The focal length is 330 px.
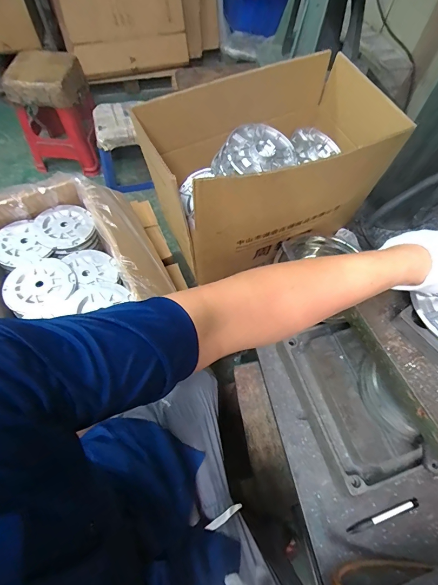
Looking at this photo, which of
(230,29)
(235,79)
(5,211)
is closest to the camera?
(235,79)

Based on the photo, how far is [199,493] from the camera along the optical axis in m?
0.569

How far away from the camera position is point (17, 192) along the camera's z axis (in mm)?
755

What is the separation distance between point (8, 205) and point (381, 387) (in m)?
0.861

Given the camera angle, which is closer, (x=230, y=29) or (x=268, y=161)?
(x=268, y=161)

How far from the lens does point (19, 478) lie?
18.8 cm

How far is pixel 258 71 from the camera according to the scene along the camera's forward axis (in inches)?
26.93

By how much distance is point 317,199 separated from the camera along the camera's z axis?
672mm

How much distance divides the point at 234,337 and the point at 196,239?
38.1cm

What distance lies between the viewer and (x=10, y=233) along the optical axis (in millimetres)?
756

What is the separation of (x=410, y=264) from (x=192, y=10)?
90.31 inches

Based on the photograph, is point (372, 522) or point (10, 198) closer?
point (372, 522)

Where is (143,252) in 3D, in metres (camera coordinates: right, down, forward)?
(-0.163, -0.087, 0.705)

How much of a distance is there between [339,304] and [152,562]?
32.8 cm

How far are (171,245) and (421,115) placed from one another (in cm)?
122.6

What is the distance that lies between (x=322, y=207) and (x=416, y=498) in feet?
1.915

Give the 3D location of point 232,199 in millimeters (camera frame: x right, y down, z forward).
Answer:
(25, -168, 589)

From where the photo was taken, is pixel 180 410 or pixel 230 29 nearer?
pixel 180 410

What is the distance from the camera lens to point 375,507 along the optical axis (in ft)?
1.906

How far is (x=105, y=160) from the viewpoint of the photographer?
67.29 inches

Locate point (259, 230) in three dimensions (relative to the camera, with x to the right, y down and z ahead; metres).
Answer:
(0.085, -0.131, 0.692)

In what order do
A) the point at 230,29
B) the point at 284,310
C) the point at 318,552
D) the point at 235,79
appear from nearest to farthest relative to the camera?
the point at 284,310 < the point at 318,552 < the point at 235,79 < the point at 230,29

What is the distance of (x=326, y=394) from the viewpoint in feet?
2.033
